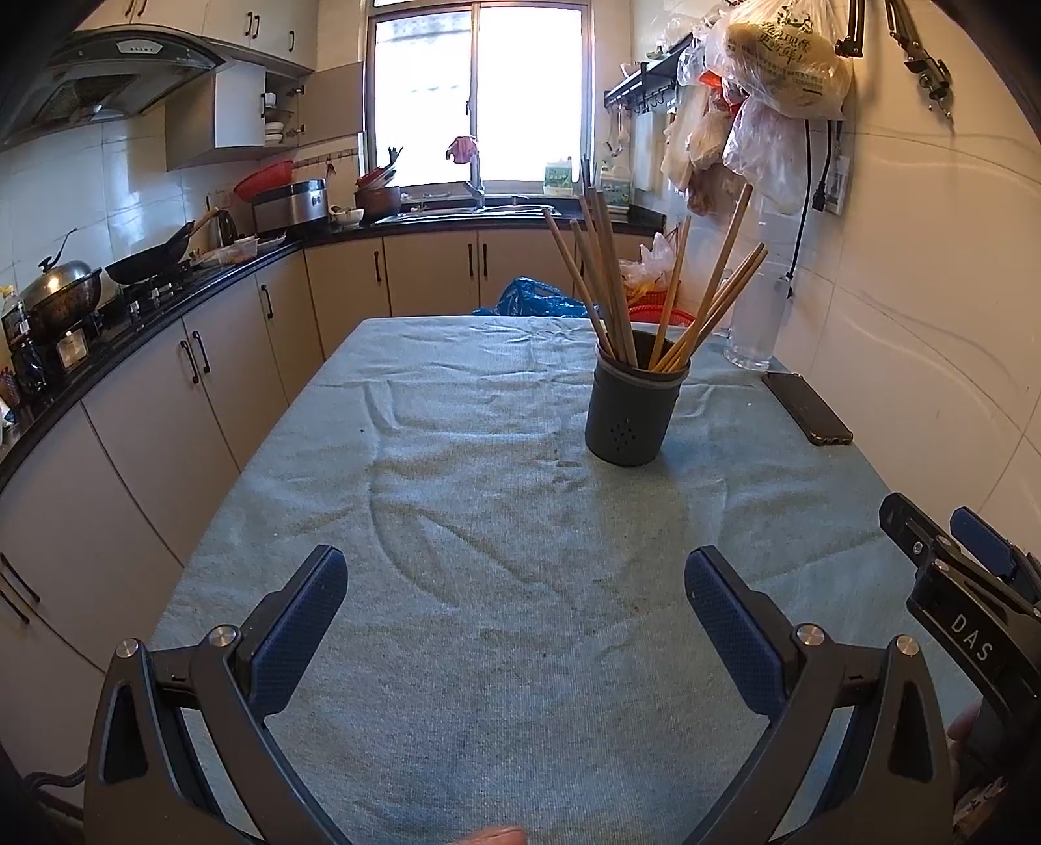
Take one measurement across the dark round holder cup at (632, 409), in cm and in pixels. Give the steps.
Physical span ≈ 7.1 cm
Opposite edges: (590, 401), (670, 417)
Span in the image = √((670 − 590)² + (417 − 401)²) = 82 px
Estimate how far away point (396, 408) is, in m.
0.414
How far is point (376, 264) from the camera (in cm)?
138.4
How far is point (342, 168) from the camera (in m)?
1.548
